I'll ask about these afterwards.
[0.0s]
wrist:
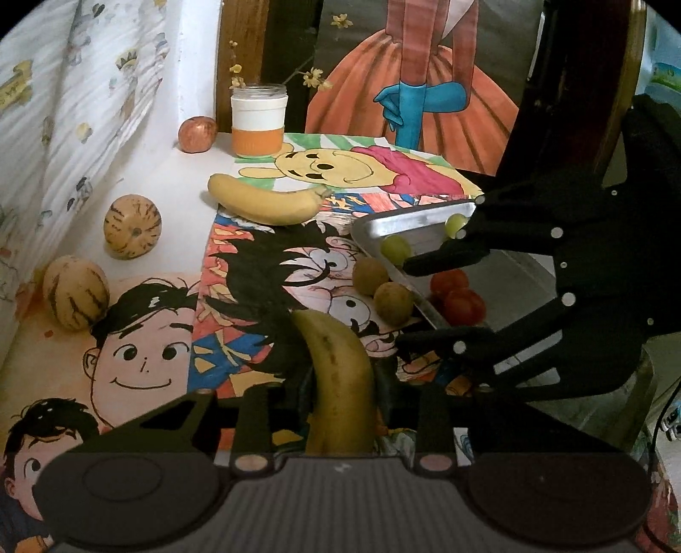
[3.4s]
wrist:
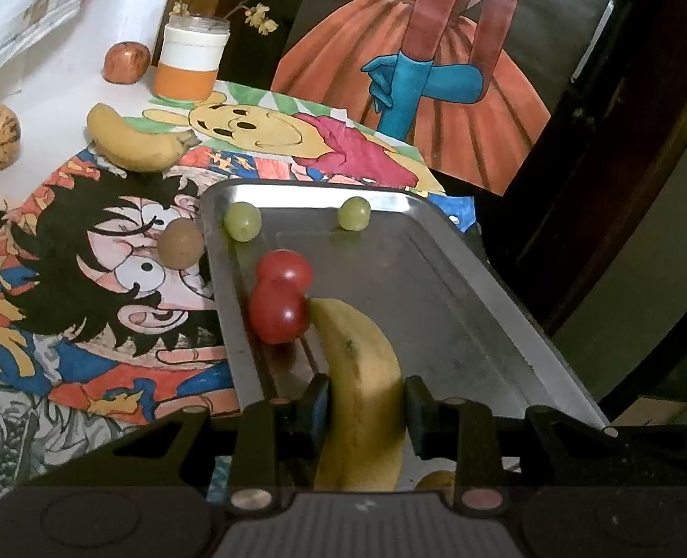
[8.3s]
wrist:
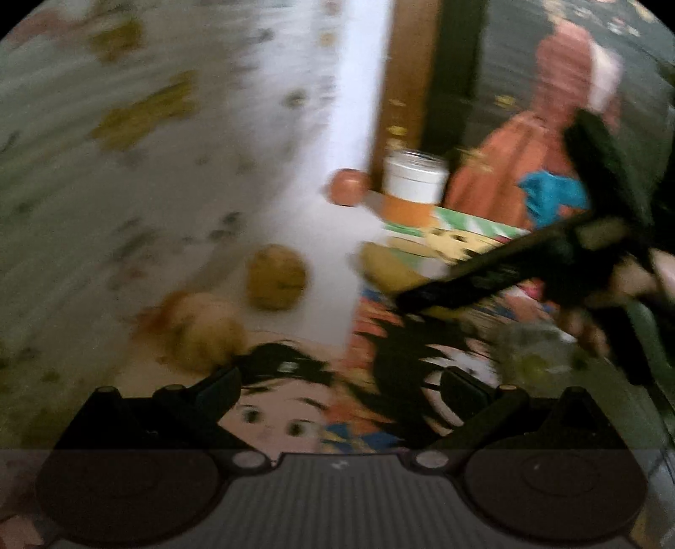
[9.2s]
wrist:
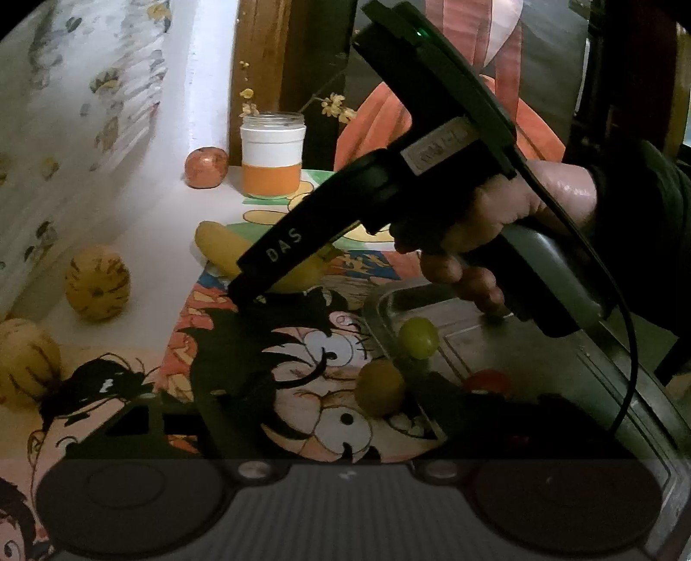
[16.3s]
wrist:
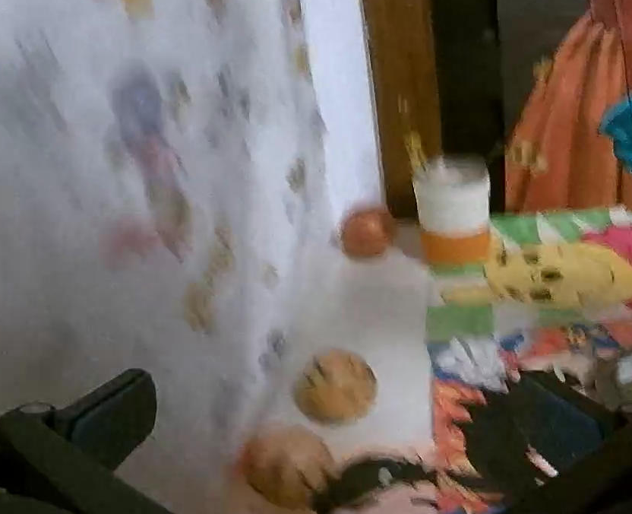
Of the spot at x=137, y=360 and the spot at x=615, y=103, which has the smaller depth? spot at x=137, y=360
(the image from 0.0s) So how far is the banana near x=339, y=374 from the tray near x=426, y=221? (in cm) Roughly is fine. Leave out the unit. 23
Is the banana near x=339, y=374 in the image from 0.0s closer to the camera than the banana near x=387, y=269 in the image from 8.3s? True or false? True.
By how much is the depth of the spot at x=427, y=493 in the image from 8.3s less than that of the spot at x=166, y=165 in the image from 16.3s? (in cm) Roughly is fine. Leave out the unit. 20
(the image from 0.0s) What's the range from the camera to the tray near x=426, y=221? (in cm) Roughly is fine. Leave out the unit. 32
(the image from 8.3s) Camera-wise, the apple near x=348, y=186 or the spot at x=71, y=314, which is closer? spot at x=71, y=314
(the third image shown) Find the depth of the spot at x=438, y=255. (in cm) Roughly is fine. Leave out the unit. 39
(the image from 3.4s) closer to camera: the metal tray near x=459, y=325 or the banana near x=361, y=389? banana
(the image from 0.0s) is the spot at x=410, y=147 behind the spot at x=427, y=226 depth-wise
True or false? True.
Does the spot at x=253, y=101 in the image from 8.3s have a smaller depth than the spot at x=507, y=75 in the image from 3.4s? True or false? True.
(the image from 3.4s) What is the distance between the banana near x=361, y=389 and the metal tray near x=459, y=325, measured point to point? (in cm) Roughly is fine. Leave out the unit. 13
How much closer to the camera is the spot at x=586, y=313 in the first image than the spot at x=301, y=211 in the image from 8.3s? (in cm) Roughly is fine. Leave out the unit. 32
